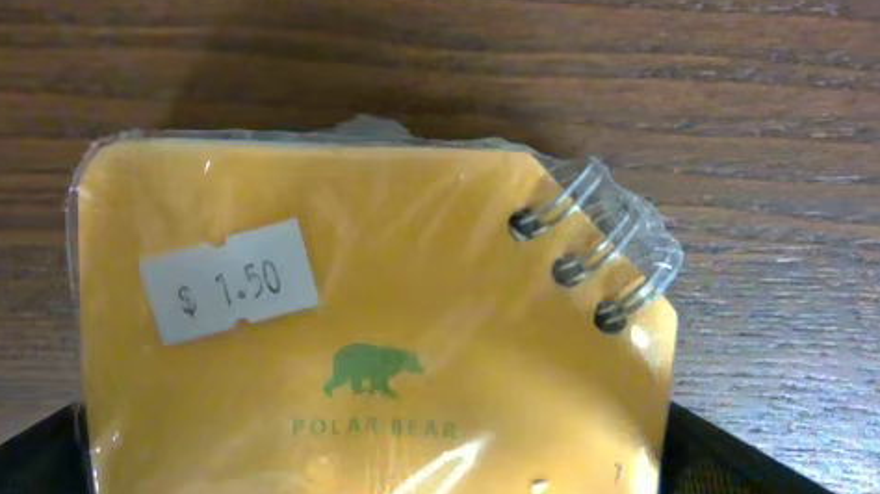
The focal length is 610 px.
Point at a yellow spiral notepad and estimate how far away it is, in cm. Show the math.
Pixel: (379, 324)
Edge pixels: (84, 345), (672, 345)
Span in pixels = 672 - 84 = 588 px
True span ≈ 7.5 cm
Depth = focal length × true span / span in pixels = 610 × 7.5 / 588 = 7.8 cm
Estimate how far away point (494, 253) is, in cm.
7.5
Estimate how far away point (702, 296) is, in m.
0.099
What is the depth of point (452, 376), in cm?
7.6
